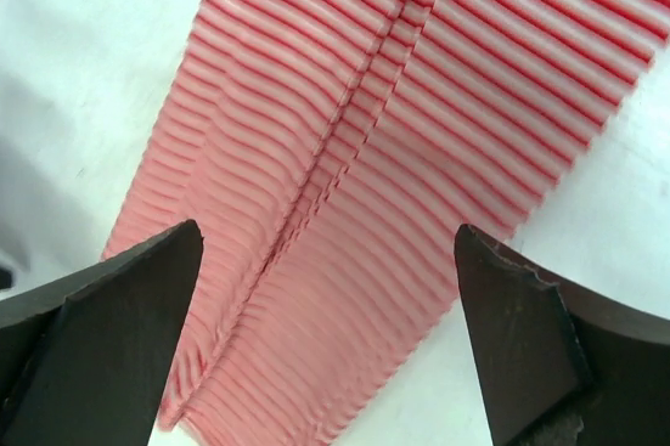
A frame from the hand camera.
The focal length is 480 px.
### Still short of the striped cloth located at <410, 54> after the jaws advance 7 inches straight ahead? Answer in JSON.
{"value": false}

### Would a move to the left bring the gripper in line with the striped cloth located at <410, 54>? Answer in JSON.
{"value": false}

